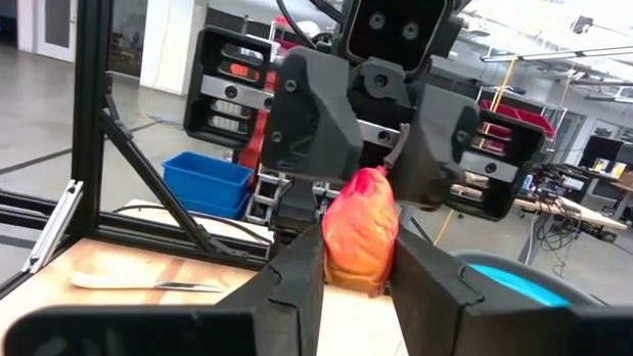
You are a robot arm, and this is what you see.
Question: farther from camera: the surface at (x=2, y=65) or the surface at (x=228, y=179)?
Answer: the surface at (x=2, y=65)

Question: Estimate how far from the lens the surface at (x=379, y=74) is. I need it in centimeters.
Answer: 17.8 cm

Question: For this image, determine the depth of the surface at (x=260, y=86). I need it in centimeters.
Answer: 17.6 cm

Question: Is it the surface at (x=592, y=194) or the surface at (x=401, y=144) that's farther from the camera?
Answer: the surface at (x=592, y=194)

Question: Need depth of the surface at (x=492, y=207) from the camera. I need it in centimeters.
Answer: 19.1 cm

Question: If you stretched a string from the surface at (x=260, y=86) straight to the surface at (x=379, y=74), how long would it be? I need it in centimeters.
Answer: 6.5 cm

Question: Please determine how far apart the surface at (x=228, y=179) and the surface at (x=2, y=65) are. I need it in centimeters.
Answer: 531.0 cm

